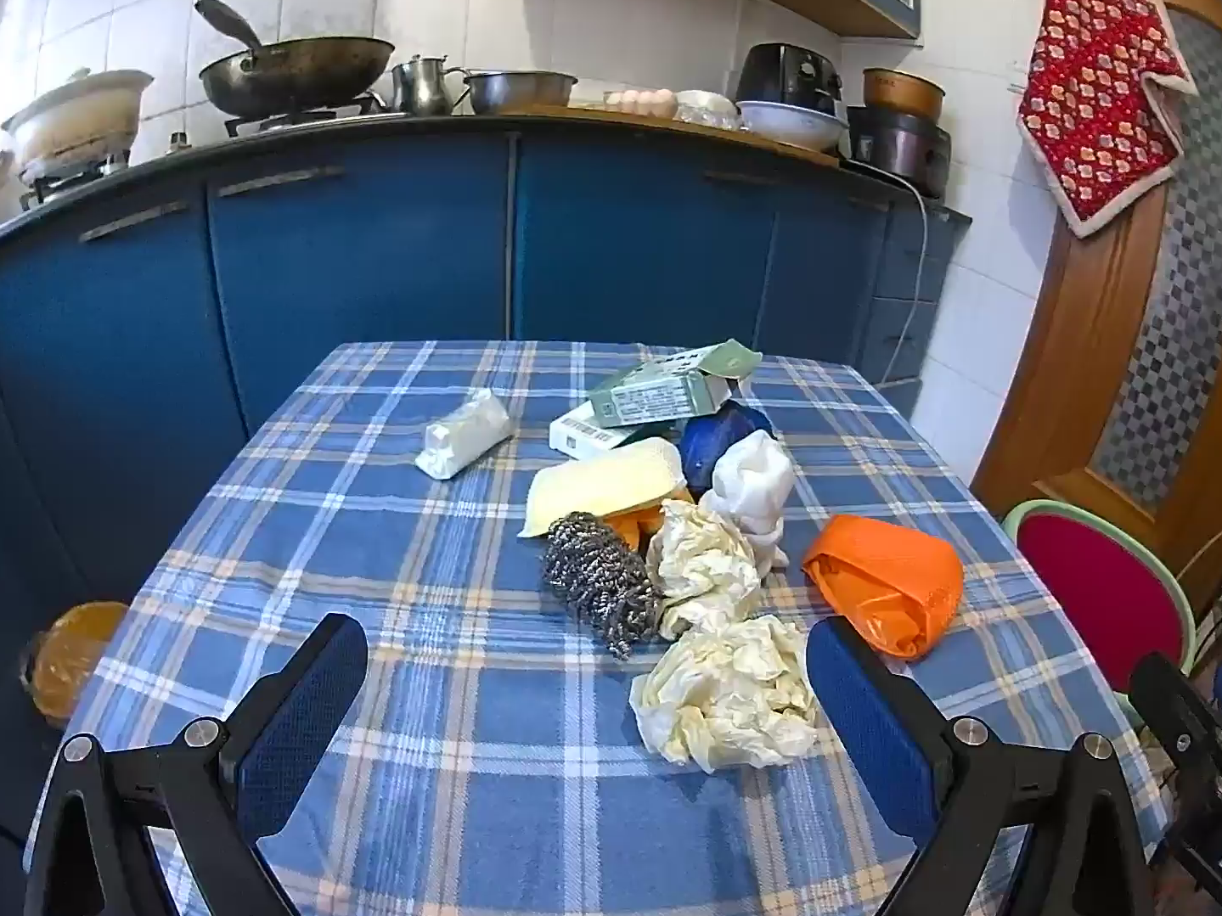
Q1. Estimate depth: the small white packet located at (x=454, y=440). Round it. Write numbers in words.
A1. Twelve inches

Q2. Does the small white packet located at (x=454, y=440) fit in 0.57 inches of space side to side? Yes or no?
A2. No

Q3. Report the longest visible dimension of the small white packet located at (x=454, y=440). Round it. Write numbers in words.
A3. Three inches

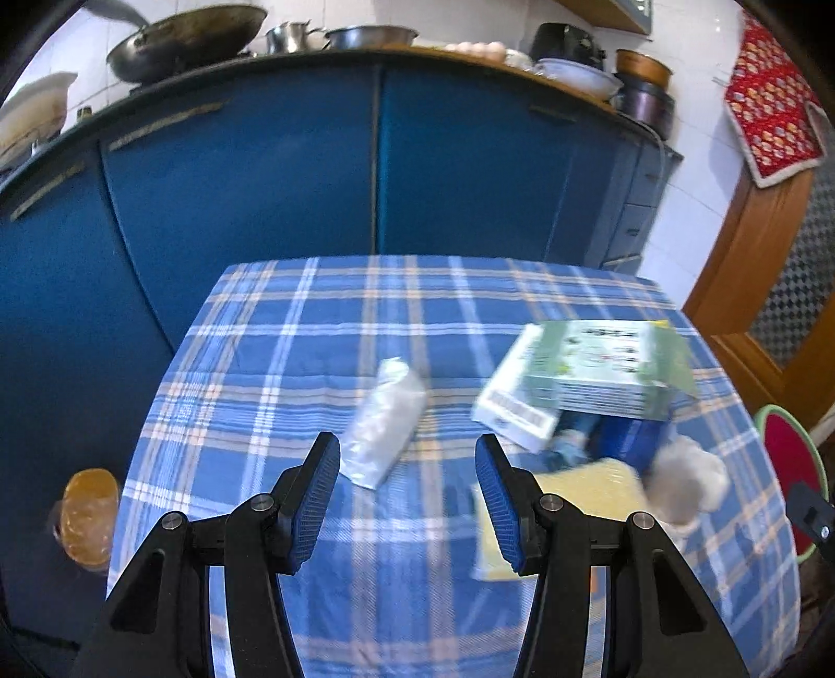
Q4. Estimate depth: the blue plaid cloth. Round it. Write numbers in words.
A4. Nine inches

Q5. Report the longest visible dimension of the plastic bag located at (x=381, y=429). Round it. Write numbers in words.
A5. Three inches

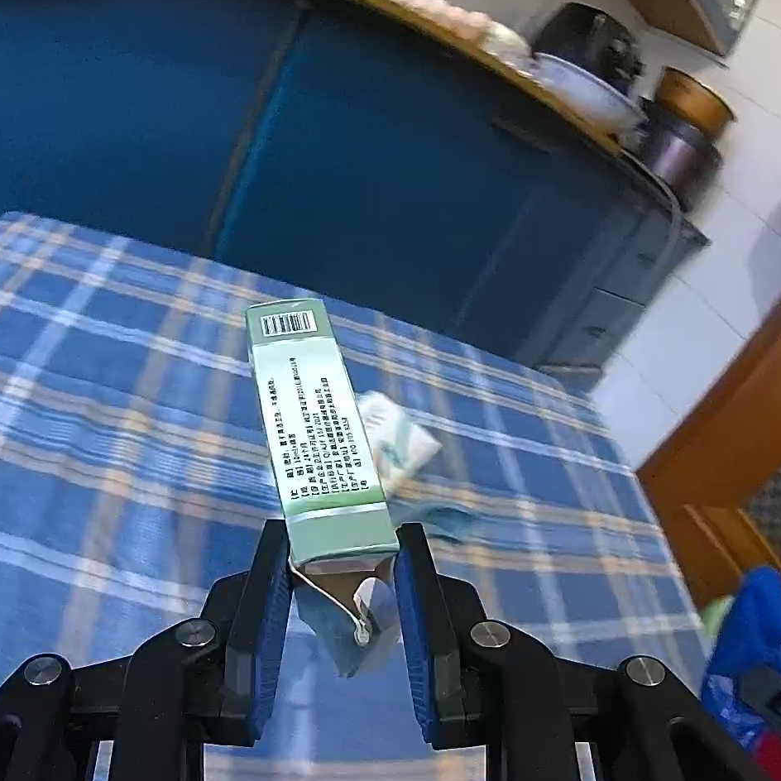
Q6. Estimate depth: the pale green carton. Round it. Write numbers in words.
A6. Four inches

